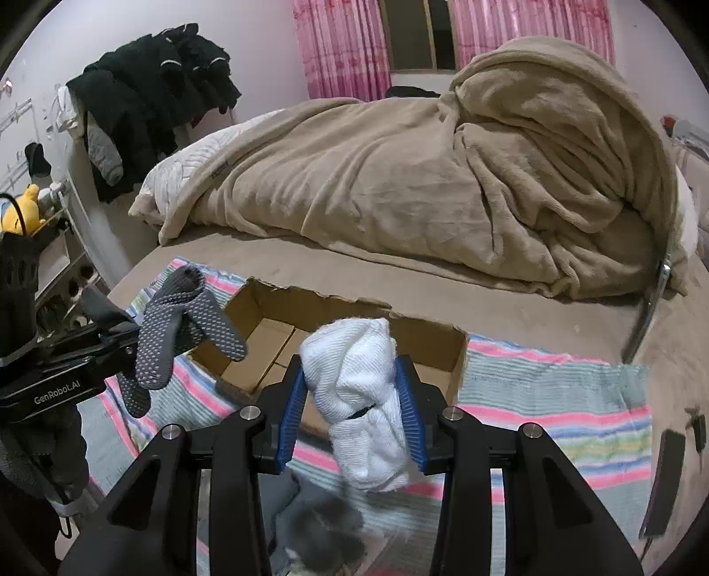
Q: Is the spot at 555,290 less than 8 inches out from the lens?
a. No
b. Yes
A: a
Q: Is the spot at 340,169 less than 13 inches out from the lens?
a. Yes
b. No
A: b
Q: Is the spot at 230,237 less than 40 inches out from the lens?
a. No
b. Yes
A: b
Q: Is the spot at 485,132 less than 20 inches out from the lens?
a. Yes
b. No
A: a
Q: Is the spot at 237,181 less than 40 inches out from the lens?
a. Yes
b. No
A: a
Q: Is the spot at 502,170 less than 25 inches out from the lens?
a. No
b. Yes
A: b
